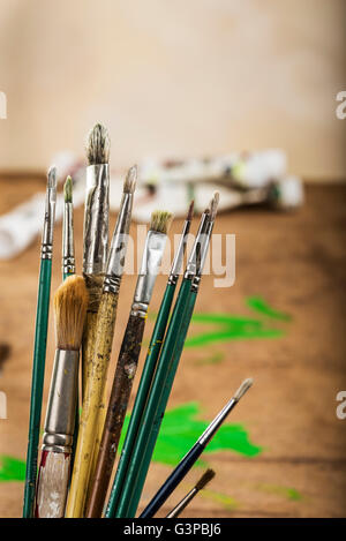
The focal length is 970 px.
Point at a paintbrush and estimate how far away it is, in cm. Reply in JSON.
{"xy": [100, 353], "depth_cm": 45.1}
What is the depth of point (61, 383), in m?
0.45
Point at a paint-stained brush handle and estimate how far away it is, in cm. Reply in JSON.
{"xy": [117, 413], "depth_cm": 44.7}
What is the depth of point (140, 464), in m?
0.46
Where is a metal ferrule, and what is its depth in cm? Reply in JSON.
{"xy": [96, 219], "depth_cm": 47.2}
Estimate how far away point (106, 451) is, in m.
0.45
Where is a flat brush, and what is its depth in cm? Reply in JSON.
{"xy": [40, 344], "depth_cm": 47.2}
